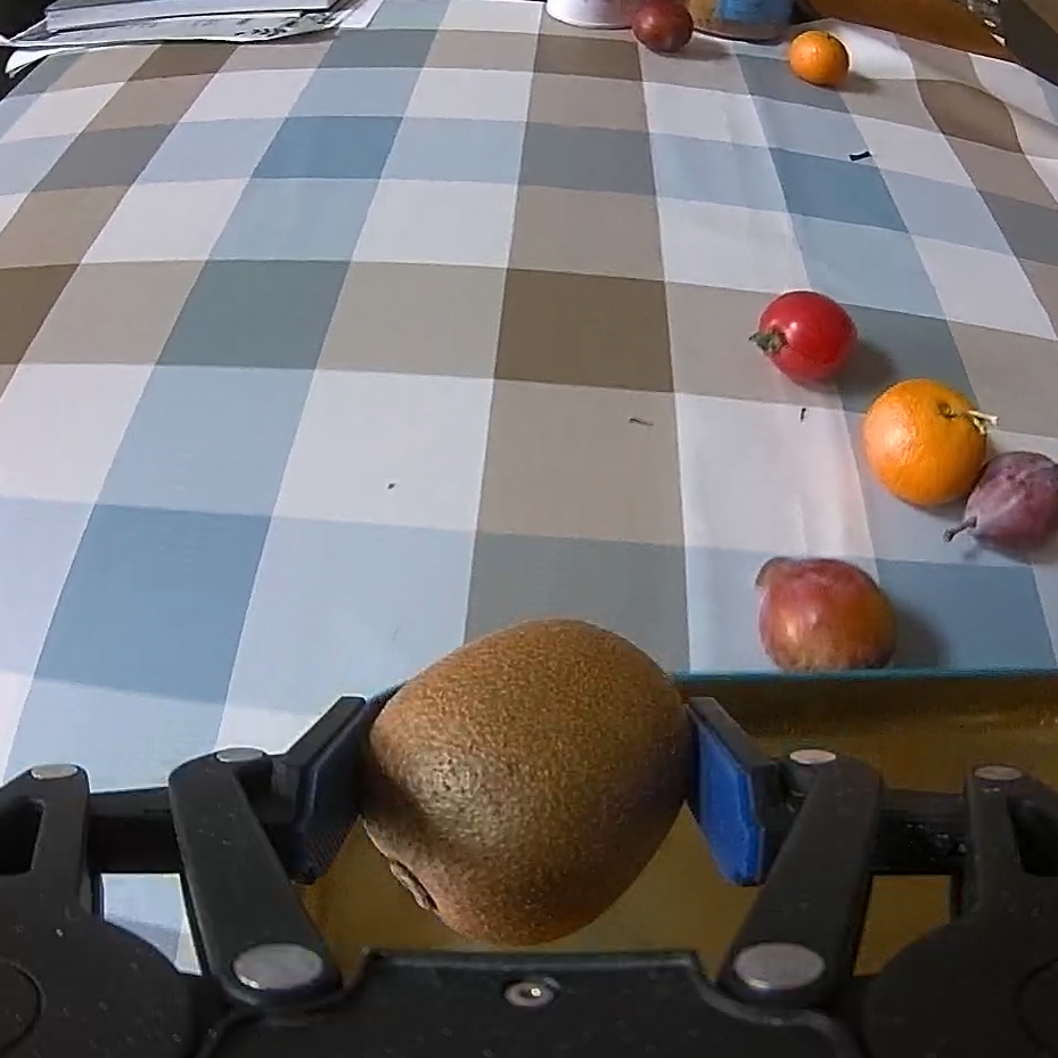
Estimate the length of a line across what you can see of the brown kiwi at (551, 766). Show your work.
True span ≈ 5.5 cm
Opposite edges: (392, 873), (675, 684)
Apparent span = √((675 − 392)² + (873 − 684)²) = 340 px
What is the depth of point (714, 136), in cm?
40.5
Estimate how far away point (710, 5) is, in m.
0.472
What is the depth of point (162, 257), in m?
0.327
